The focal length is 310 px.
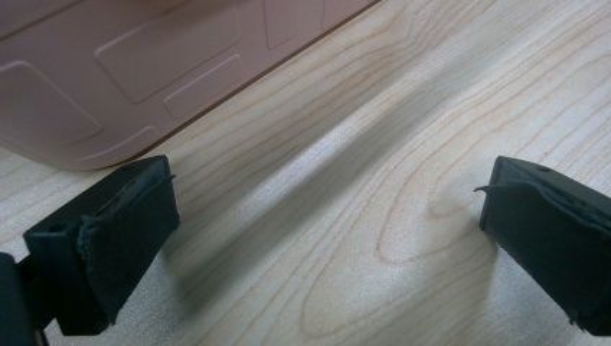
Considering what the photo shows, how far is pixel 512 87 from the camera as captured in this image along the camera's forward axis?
116mm

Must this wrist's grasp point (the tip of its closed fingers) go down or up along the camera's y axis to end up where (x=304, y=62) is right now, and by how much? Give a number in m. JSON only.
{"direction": "up", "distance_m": 0.049}

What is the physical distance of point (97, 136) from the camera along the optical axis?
3.27 inches

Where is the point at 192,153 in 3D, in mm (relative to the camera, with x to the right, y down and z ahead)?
(-37, -6, 104)

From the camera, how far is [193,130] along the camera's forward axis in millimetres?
107

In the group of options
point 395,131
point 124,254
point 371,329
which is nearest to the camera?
point 124,254

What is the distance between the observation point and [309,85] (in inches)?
4.52

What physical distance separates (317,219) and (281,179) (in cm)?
1.7

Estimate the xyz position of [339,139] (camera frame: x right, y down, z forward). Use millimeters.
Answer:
(12, -11, 106)

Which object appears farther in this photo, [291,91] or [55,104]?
[291,91]

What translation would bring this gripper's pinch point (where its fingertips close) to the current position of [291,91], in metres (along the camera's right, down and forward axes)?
(-0.015, -0.036, 0.001)

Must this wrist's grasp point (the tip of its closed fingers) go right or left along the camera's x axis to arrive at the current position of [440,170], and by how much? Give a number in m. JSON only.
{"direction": "right", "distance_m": 0.034}

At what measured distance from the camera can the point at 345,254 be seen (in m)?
0.09

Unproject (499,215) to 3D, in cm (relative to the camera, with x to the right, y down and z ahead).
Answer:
(5.0, 1.1, 7.9)

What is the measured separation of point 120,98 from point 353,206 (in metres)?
0.07

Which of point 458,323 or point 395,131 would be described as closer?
point 458,323

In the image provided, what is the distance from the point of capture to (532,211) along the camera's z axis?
0.07 m

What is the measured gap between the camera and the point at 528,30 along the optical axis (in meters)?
0.13

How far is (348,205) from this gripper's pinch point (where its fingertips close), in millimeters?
16

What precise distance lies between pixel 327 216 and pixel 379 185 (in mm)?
20

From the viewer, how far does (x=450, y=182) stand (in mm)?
101

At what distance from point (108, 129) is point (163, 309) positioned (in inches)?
2.02

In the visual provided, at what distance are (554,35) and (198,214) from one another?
154 millimetres

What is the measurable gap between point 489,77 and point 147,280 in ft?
0.45

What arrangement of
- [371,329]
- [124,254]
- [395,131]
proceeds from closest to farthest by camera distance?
[124,254] → [371,329] → [395,131]

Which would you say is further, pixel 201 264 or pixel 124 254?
pixel 201 264

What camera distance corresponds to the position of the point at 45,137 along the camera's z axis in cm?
7.5
